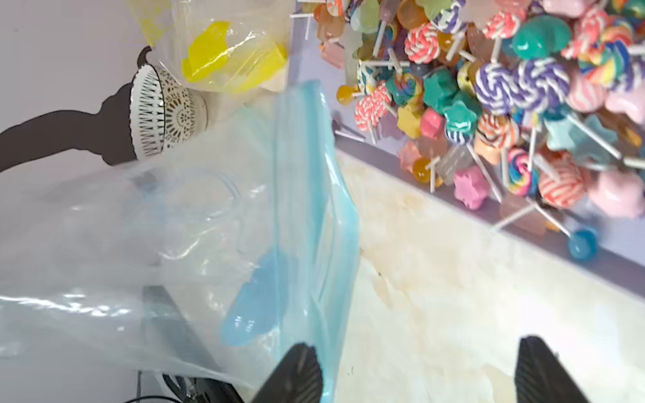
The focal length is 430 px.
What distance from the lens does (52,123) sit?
2.097ft

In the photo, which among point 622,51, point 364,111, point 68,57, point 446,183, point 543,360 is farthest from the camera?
point 68,57

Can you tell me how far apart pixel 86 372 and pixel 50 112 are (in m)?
0.381

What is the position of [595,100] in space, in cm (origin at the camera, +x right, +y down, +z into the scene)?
(11.9, -4.0, 16.4)

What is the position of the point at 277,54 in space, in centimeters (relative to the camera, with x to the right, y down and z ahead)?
(-3.8, -12.3, 38.6)

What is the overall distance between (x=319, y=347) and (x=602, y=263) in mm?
139

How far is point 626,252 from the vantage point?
0.626 ft

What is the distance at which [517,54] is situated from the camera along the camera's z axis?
0.171 metres

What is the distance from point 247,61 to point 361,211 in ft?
0.541

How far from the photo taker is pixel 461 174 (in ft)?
0.810

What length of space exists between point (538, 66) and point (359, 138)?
0.180 meters

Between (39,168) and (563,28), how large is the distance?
67.2cm

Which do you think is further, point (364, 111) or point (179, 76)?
point (179, 76)

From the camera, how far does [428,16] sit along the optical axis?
214 millimetres

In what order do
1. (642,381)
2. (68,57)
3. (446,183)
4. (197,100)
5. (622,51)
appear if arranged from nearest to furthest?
(622,51), (642,381), (446,183), (197,100), (68,57)

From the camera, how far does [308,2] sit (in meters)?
0.363

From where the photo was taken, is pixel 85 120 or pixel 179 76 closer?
pixel 179 76

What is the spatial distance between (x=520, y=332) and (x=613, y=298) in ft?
0.199

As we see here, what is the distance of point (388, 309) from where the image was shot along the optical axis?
1.111 ft

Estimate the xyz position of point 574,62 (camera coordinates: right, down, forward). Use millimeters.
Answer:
(110, -56, 164)

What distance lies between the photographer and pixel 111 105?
0.666 meters

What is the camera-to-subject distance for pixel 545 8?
6.27 inches

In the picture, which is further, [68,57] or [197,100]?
[68,57]
